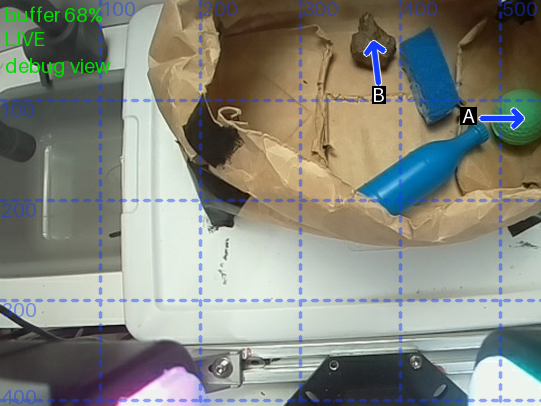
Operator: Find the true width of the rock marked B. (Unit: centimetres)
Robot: 3.6 centimetres.
